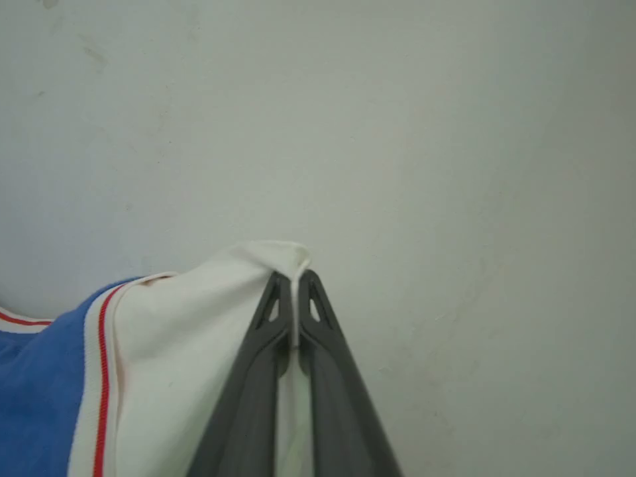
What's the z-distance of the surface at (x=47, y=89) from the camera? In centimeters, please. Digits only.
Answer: 19.9
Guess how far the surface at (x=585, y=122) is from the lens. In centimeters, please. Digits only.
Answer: 21.9
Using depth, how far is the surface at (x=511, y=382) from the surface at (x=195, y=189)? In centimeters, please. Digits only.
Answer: 25.3
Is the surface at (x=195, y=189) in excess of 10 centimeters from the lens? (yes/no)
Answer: yes
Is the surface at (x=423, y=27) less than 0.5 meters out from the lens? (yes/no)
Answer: yes
